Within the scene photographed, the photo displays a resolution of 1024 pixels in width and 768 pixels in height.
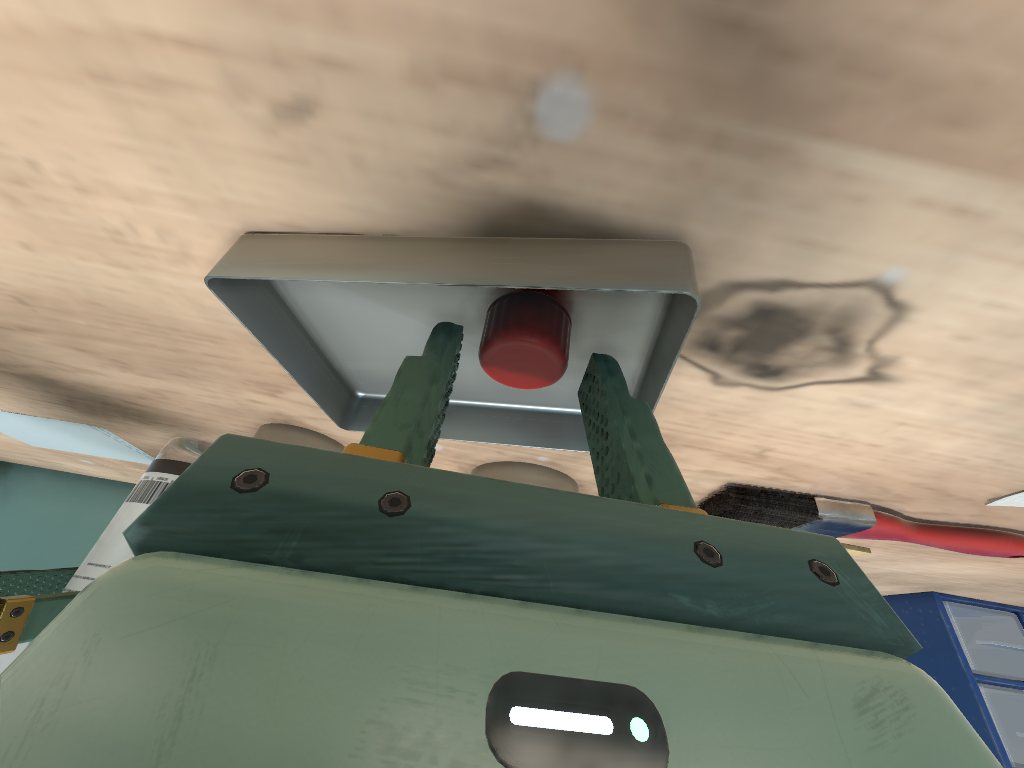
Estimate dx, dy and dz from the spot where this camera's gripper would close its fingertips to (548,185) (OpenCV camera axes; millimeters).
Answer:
(6, -49, -39)

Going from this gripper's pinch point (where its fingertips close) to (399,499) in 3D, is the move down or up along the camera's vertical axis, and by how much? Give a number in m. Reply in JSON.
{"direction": "down", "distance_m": 0.027}

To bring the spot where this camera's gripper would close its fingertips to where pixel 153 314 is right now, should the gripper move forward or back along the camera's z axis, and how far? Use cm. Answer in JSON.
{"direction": "forward", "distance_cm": 4.1}

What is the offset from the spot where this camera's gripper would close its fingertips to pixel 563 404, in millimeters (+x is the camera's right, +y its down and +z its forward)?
(23, 20, 57)

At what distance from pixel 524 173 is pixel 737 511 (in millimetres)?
266

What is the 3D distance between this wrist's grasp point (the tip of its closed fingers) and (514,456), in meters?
0.14

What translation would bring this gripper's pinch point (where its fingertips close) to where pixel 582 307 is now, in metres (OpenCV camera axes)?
(0.023, -0.020, -0.003)

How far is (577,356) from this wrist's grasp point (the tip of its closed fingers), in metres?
0.03

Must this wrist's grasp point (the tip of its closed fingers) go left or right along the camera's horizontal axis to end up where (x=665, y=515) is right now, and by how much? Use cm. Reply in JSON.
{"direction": "right", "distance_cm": 2.2}

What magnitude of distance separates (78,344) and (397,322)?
212 millimetres

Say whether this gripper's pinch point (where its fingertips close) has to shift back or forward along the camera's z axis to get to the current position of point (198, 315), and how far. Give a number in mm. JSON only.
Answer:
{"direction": "forward", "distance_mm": 36}

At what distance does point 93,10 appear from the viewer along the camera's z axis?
93mm

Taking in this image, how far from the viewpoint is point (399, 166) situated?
0.11m

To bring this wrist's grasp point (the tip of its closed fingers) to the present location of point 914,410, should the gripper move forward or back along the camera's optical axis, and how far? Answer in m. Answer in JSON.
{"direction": "forward", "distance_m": 0.023}

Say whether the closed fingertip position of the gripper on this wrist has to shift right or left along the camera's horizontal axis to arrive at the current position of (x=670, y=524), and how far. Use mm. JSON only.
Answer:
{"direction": "right", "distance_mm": 23}

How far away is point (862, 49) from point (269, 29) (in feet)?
0.43

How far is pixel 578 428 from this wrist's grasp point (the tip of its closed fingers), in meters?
0.07

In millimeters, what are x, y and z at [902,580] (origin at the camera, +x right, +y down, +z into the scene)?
(415, 209, 413)

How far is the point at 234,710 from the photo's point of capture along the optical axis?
35mm

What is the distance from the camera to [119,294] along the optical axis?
0.18 m
